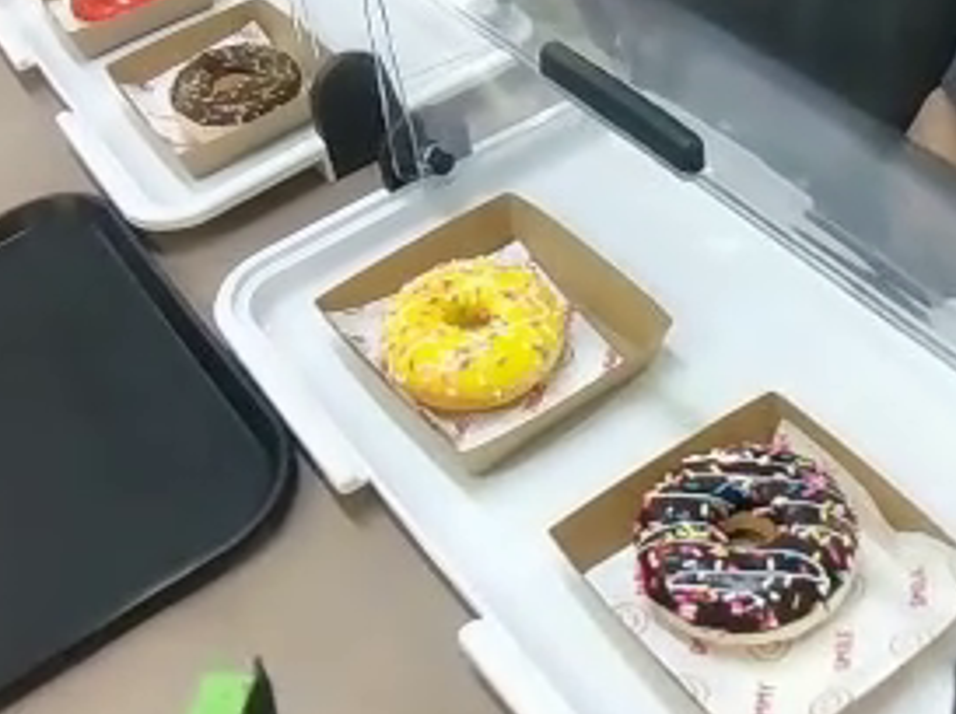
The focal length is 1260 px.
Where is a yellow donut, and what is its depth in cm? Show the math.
Position in the image: (478, 337)
Edge pixels: (399, 393), (550, 280)
Span in pixels = sqrt((550 - 399)^2 + (393 - 280)^2) = 189 px
Real span ≈ 9.8 cm
Distance from the camera = focal length * real span / span in pixels = 1260 * 9.8 / 189 = 65.3 cm
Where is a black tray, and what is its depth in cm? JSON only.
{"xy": [5, 449], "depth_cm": 63.8}
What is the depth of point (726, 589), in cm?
49.0
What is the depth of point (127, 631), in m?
0.548
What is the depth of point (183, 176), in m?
0.775
